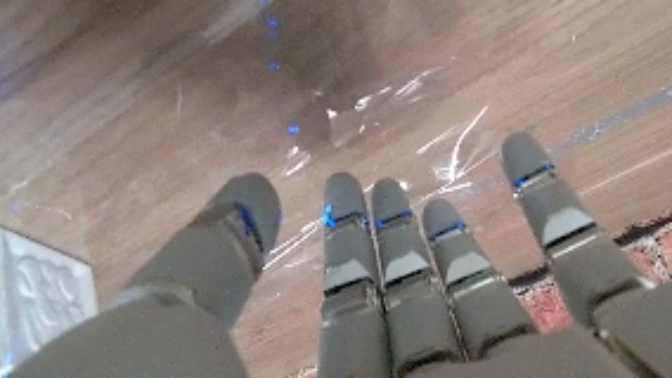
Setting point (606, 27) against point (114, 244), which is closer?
point (606, 27)

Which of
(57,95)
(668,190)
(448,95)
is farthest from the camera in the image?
(668,190)

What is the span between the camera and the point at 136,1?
0.138 metres

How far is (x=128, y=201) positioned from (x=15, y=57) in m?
0.077

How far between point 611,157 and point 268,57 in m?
0.251

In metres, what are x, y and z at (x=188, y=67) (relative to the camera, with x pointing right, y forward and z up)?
(-0.043, 0.161, 0.032)

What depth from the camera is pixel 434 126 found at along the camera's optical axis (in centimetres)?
23.1

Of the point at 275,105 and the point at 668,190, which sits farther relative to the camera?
the point at 668,190

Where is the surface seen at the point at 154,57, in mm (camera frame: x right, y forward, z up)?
(-50, 155, 33)

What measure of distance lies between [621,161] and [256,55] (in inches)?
10.76

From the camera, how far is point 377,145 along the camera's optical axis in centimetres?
23.0

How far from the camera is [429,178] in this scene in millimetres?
272

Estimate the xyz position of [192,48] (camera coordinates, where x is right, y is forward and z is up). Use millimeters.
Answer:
(-40, 156, 36)

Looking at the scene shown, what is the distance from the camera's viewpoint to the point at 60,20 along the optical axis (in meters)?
0.136

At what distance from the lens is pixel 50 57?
0.476ft

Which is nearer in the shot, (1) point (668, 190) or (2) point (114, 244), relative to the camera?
(2) point (114, 244)

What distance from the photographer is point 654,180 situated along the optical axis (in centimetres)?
39.6

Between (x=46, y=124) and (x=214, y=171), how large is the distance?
61 mm

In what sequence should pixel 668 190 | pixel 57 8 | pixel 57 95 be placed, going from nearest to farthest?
pixel 57 8
pixel 57 95
pixel 668 190

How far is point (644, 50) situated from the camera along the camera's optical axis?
9.07 inches

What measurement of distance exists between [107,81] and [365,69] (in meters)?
0.080

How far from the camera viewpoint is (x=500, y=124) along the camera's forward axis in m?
0.247

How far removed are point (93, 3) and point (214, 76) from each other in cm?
4.0
